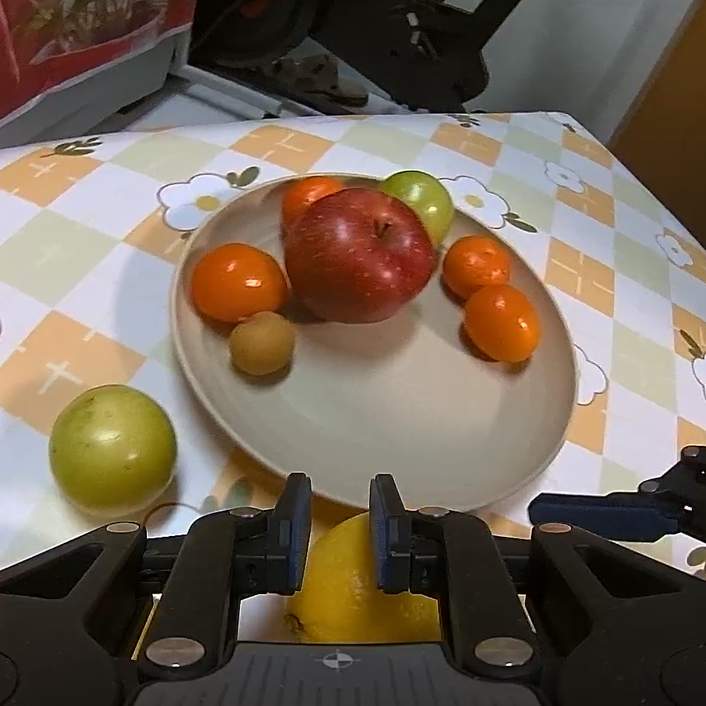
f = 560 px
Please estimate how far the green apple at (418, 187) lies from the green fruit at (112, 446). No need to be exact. The distance is about 0.20 m.
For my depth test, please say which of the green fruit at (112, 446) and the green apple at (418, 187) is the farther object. Probably the green apple.
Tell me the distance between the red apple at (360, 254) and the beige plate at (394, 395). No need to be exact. Best guess: 0.07 m.
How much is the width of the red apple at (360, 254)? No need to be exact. Maybe 0.06 m.
